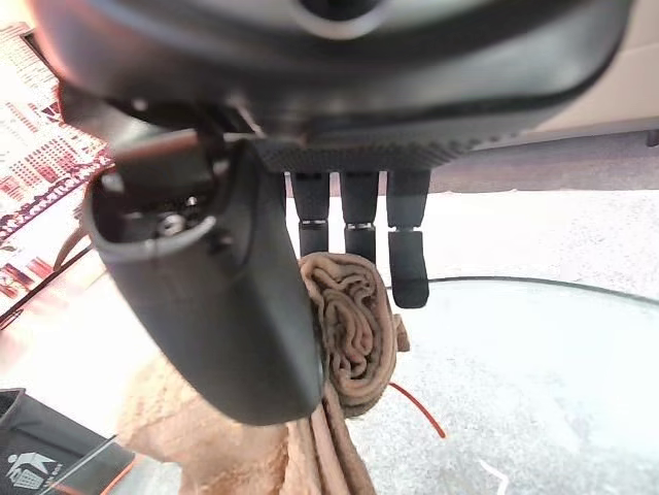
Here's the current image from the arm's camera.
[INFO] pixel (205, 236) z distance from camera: 6 centimetres.
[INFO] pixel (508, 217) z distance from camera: 71 centimetres.
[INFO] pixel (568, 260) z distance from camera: 55 centimetres.
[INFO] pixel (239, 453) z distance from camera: 11 centimetres.
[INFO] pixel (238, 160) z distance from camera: 6 centimetres.
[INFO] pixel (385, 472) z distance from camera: 50 centimetres.
